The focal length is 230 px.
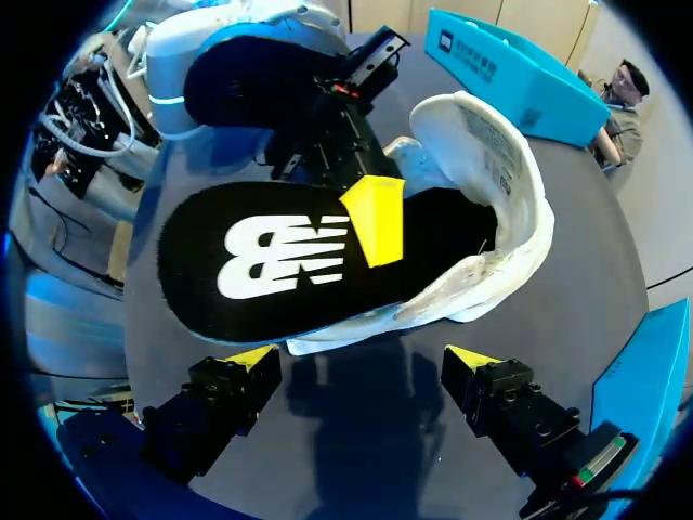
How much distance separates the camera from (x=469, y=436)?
0.515 ft

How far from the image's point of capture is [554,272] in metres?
0.202

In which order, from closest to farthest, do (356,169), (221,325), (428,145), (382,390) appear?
(221,325)
(356,169)
(428,145)
(382,390)

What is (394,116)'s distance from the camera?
273 mm

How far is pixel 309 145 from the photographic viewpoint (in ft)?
0.366

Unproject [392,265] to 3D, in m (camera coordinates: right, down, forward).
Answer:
(0.015, 0.000, 0.108)

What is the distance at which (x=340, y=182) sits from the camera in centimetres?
9.4

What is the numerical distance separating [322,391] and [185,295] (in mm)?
161

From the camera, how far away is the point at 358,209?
3.59 inches

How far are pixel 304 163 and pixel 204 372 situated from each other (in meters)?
0.117

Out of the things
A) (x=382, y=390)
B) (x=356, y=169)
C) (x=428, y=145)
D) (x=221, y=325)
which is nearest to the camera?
(x=221, y=325)

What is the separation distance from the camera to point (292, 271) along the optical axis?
0.075 meters

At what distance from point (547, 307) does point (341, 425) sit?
24.7 cm

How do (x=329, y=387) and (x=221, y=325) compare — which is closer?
(x=221, y=325)

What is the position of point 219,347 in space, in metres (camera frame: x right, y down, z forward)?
(-0.142, 0.081, 0.185)

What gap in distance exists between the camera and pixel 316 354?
186 millimetres

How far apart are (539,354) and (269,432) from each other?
0.288 metres

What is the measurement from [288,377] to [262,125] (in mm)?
198

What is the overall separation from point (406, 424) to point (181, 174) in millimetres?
447

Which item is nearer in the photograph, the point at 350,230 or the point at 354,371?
the point at 350,230

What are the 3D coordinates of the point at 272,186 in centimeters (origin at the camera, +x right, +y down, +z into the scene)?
(-3.3, -2.9, 7.6)

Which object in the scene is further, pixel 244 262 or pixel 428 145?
pixel 428 145

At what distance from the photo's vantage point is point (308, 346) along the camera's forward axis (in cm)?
17.4
